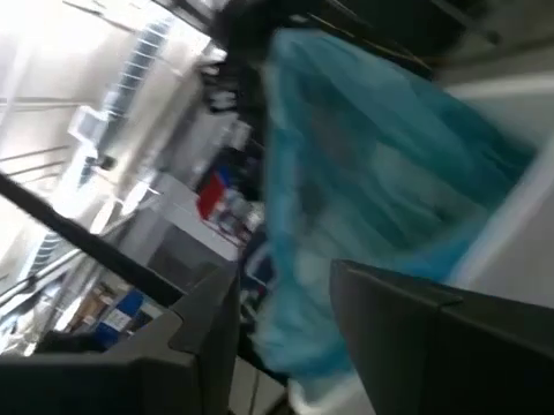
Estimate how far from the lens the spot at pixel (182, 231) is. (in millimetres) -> 4800 millimetres
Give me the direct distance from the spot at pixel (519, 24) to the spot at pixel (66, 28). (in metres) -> 3.797 metres
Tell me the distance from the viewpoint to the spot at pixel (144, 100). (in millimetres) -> 4460 millimetres
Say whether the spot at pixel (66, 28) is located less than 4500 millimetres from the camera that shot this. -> Yes
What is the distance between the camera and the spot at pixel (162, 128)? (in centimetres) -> 477.0 centimetres
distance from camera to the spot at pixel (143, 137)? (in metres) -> 4.758 metres
